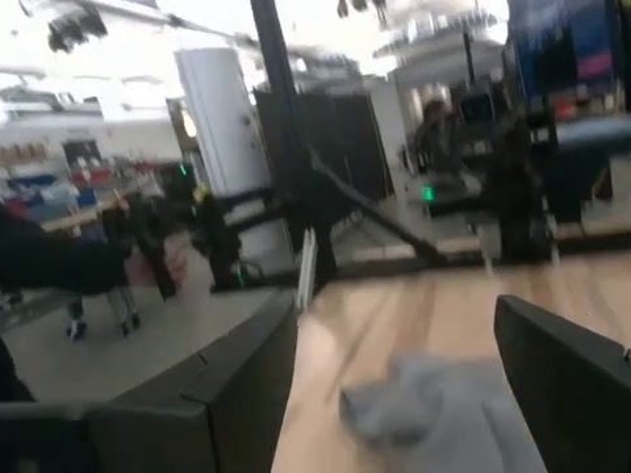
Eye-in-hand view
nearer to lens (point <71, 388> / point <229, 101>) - point <71, 388>
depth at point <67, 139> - 4736 millimetres
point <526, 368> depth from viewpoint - 86 millimetres
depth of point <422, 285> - 715 millimetres
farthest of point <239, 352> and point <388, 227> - point <388, 227>
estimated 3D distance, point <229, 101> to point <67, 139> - 1734 millimetres
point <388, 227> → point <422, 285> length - 121 millimetres
